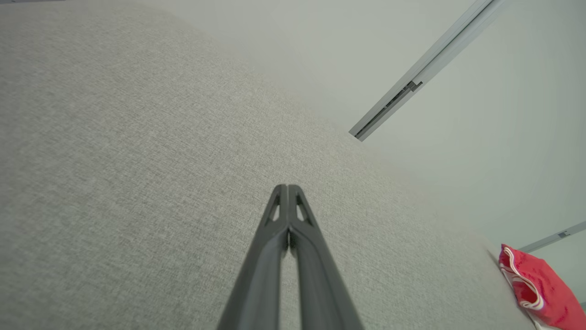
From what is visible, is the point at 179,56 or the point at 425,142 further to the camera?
the point at 425,142

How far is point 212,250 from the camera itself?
0.146 meters

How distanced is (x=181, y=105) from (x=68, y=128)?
88mm

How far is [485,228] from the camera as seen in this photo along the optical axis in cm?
97.0

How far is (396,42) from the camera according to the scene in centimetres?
62.3

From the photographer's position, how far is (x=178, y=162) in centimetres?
17.1

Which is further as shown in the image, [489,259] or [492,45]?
[492,45]

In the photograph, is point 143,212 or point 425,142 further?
point 425,142

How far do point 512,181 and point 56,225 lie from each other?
1182mm

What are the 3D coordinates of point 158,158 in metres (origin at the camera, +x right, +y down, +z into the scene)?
(-0.099, -0.012, 0.164)

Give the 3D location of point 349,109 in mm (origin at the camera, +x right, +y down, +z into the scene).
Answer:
(192, -220, 762)

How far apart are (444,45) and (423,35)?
6.7 cm

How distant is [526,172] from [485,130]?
10.42 inches

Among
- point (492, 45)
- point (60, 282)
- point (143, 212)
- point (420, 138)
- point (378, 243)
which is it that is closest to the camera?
point (60, 282)

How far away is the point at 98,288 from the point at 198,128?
139mm

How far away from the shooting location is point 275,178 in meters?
0.216

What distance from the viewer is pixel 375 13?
0.591 m

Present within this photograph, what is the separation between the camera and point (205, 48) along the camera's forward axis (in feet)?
1.075

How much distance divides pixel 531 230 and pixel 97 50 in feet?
4.864

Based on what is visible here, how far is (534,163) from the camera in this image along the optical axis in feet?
2.484

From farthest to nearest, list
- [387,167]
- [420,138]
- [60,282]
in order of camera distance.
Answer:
[420,138], [387,167], [60,282]

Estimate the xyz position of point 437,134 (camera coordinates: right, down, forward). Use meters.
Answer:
(0.496, -0.134, 0.762)

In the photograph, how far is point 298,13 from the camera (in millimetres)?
621
